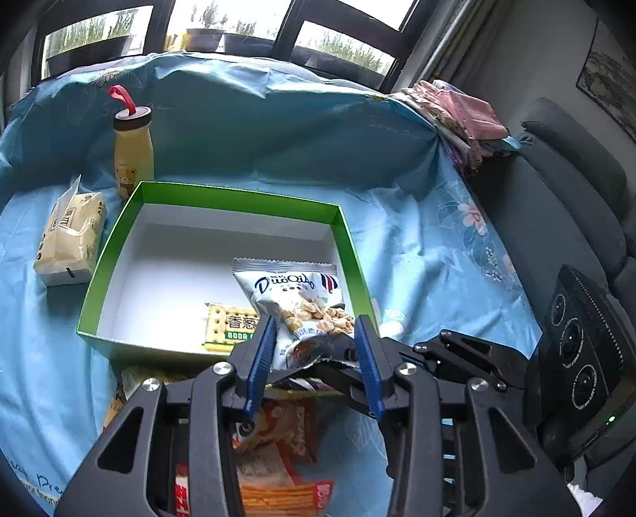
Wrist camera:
the blue floral cloth @ x=418, y=247 depth (from camera) = 0.438 m
Euclidean distance point x=344, y=266 to the blue floral cloth @ x=418, y=247 = 0.213 m
larger camera distance the white snack bag @ x=301, y=307 or the green box @ x=116, y=255 = the green box
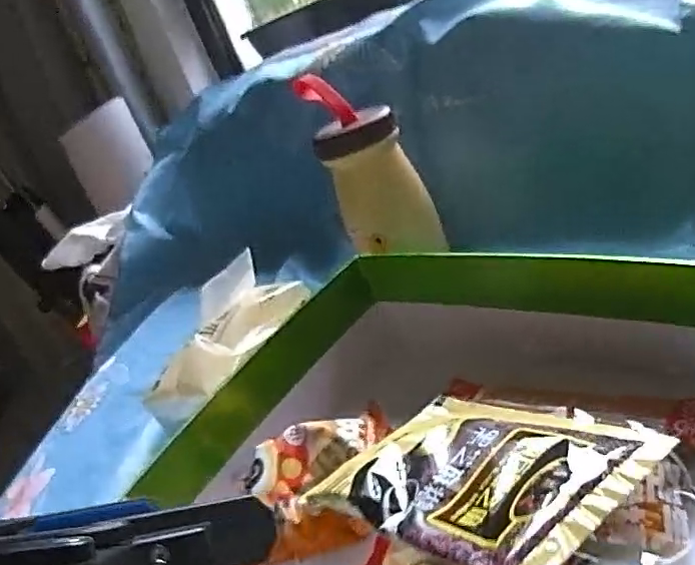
the green cardboard box @ x=586, y=277 depth (from camera) = 0.275 m
Euclidean distance point x=22, y=206 to the green cardboard box @ x=586, y=277 = 1.393 m
larger camera distance point x=442, y=351 or point x=52, y=254 = point x=52, y=254
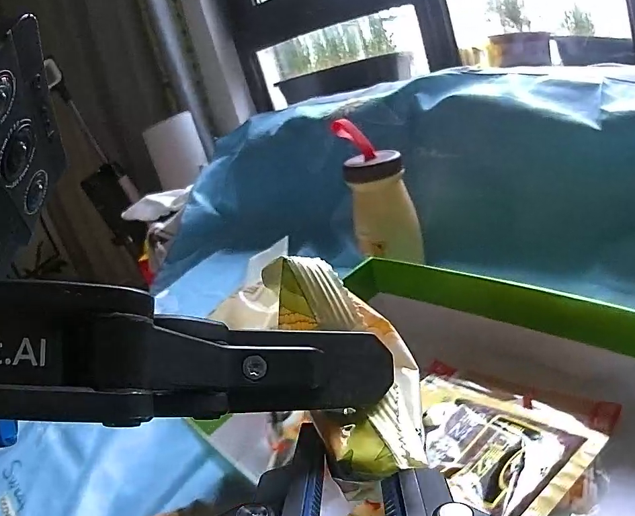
the dark packet @ x=513, y=445 depth (from camera) = 0.162 m
Euclidean distance the dark packet @ x=513, y=445 to the corn packet @ x=312, y=299 = 0.126 m
larger camera distance point x=617, y=79 or the corn packet @ x=312, y=299 = point x=617, y=79
